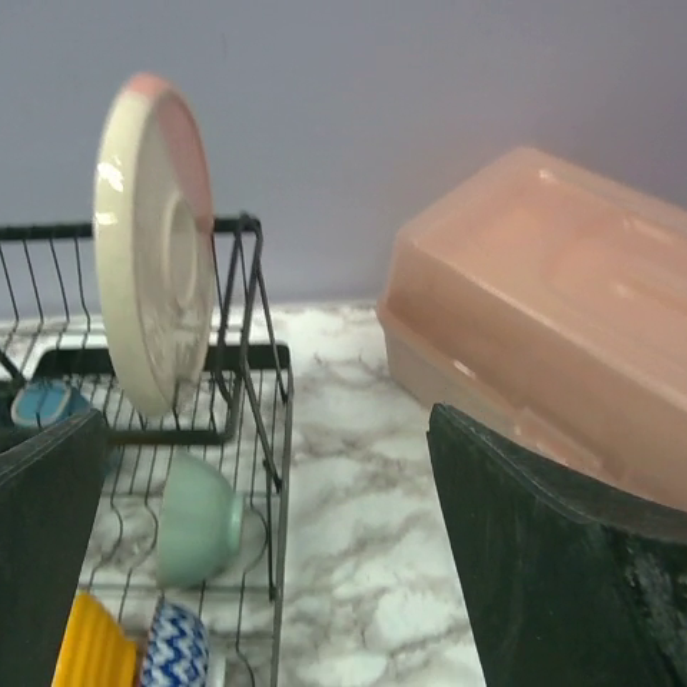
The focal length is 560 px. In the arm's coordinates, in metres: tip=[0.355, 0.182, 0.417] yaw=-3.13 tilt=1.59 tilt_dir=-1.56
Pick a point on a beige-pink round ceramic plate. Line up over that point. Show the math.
Beige-pink round ceramic plate: pixel (152, 189)
Where the gripper would land: (324, 631)
Error right in the picture ≈ -0.073 m
Error up in the picture ≈ 0.185 m
Picture right, in the arm's axes = (cos(yaw), sin(yaw)) = (cos(-3.13), sin(-3.13)) = (-1.000, -0.012)
Picture up, in the arm's axes = (-sin(yaw), cos(yaw)) = (0.012, -1.000)
Move = error right · picture right + error up · picture up = -0.073 · (-1.000, -0.012) + 0.185 · (0.012, -1.000) = (0.075, -0.184) m
Goal = tip + move = (0.355, 0.182) + (0.075, -0.184) = (0.430, -0.002) m
Distance to move = √(0.075² + (-0.184)²) = 0.199 m
Lined up before moving (within 0.02 m)? 0.199 ≥ 0.02, so no
